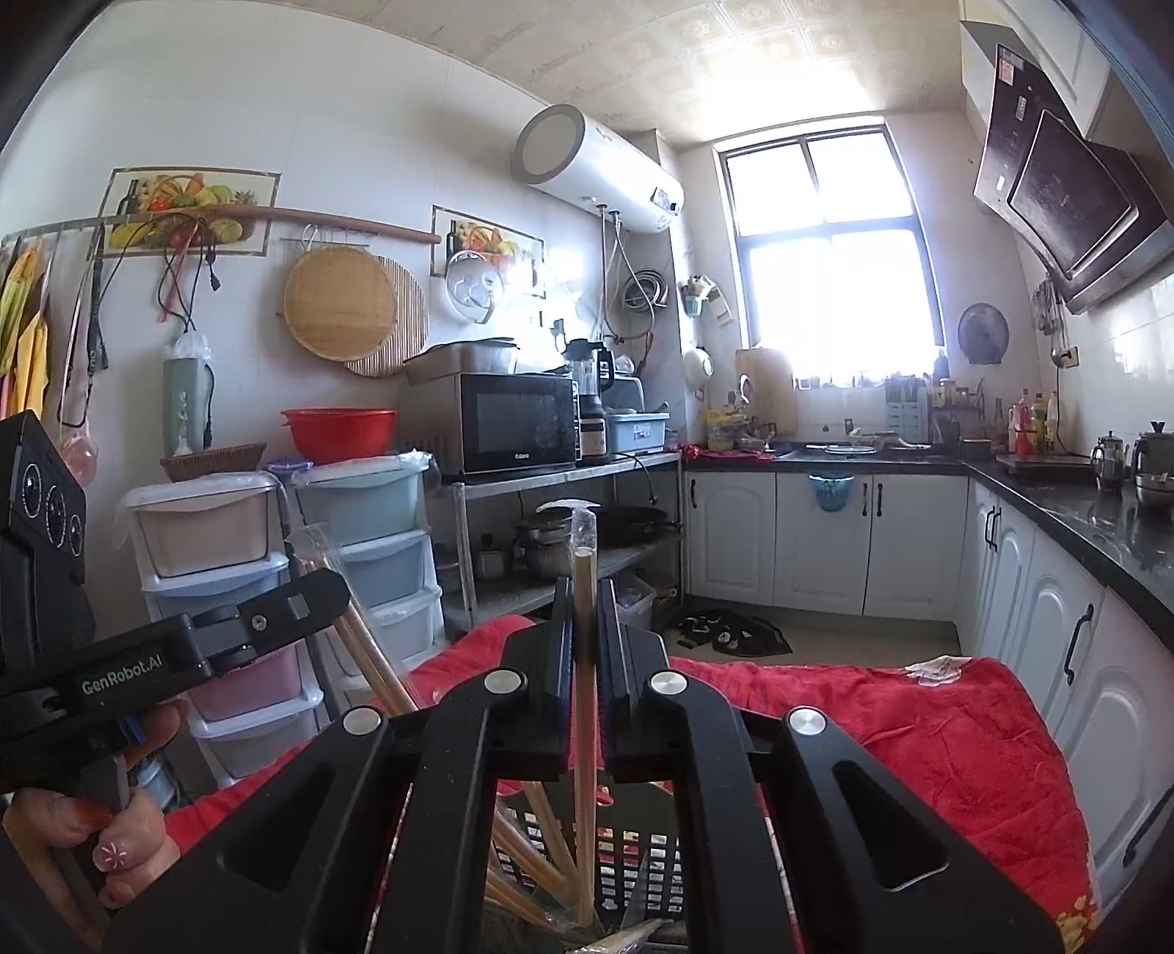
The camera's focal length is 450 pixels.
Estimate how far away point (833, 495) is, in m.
1.526
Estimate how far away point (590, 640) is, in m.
0.105
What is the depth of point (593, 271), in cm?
205.6
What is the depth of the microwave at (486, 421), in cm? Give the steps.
Real size: about 26.7 cm
Edge pixels: (486, 374), (488, 476)
Size in pixels = sqrt((488 - 486)^2 + (476 - 374)^2) = 102 px
Depth = focal length * real size / size in pixels = 450 * 26.7 / 102 = 117.8 cm
